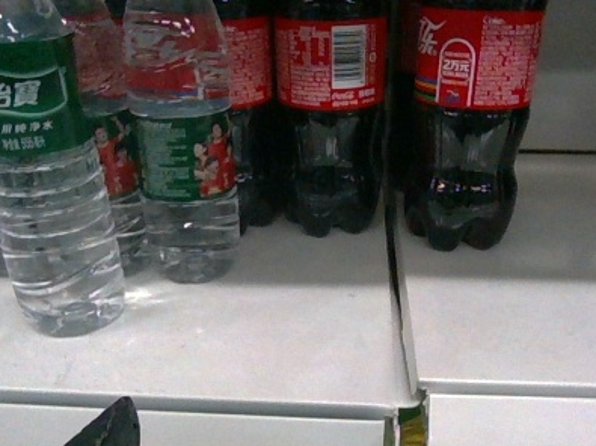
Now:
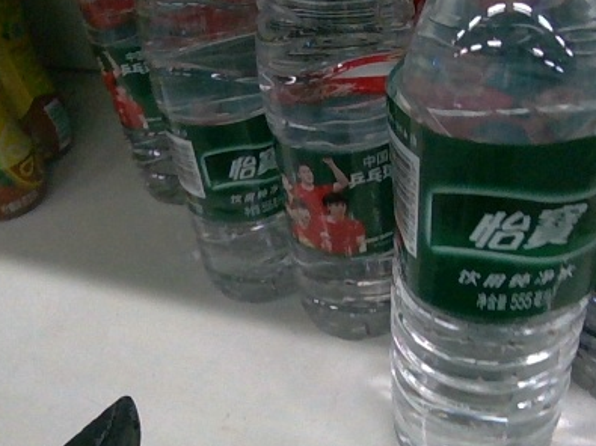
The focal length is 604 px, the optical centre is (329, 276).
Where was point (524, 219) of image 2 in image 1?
[6, 87]
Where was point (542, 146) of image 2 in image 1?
out of view
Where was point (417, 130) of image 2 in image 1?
out of view
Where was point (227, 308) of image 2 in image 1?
out of view
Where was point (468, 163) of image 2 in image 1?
out of view
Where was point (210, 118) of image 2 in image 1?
out of view
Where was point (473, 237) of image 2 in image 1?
out of view
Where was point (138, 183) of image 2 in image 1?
out of view
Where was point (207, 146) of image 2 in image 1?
out of view
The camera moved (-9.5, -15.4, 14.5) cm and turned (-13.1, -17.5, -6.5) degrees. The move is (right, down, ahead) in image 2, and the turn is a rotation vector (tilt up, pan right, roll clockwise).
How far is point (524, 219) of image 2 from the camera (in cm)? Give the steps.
In image 1: (6, 87)
Lens distortion: small
Corrected for the turn = (6, 87) rotated by (13.1, 17.5, 6.5) degrees = (225, -76)
Parallax in x = 225 − 524 = -299 px
Pixels from centre = 225 − 329 = -104 px
Depth = (focal length × move right − pixels from centre × move ahead) / parallax = (604 × (-9.5) − (-104) × 14.5) / (-299) = (-5738 − (-1508)) / (-299) = -4230 / (-299) = 14.1 cm
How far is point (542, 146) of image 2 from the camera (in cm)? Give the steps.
In image 1: out of view, so can't triangulate
Depth by eye ≈ 12.7 cm
